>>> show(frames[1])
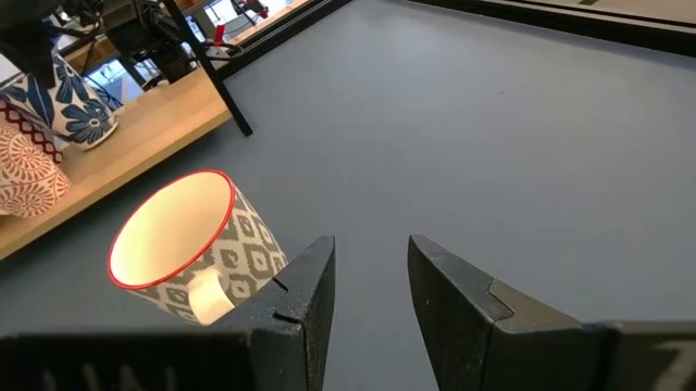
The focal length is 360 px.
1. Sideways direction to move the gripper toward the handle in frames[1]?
Left
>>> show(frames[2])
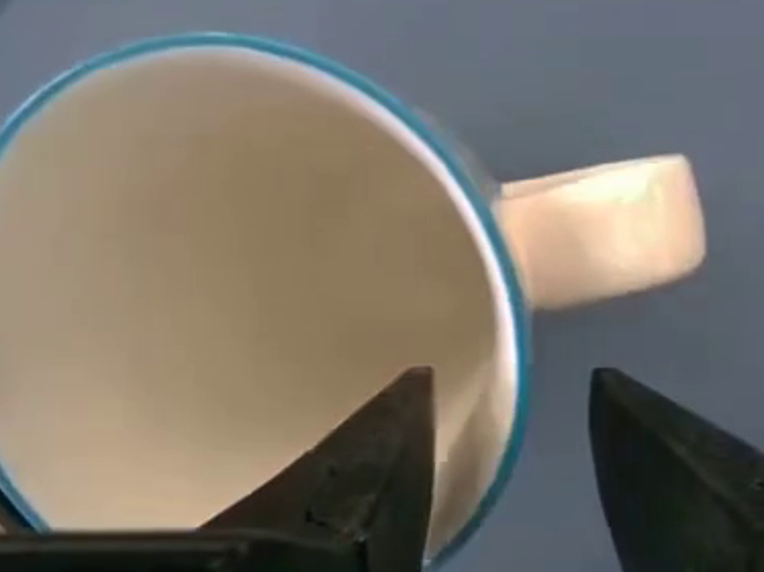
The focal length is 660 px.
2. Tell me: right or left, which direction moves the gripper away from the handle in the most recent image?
Left
